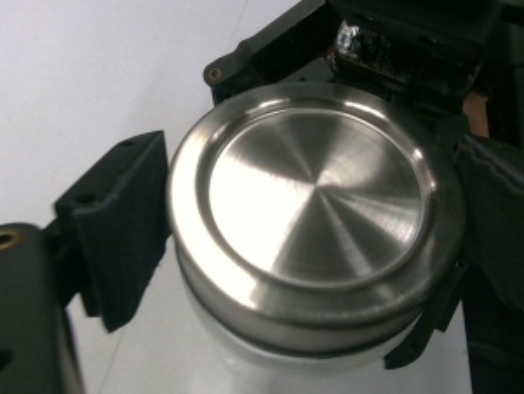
Query: Width of the brushed metal lid please.
(1) 3.9 cm
(2) 6.6 cm
Result: 2
Query: I want to know how far the brushed metal lid is from the camera.
(1) 9.6 cm
(2) 16.9 cm
Result: 1
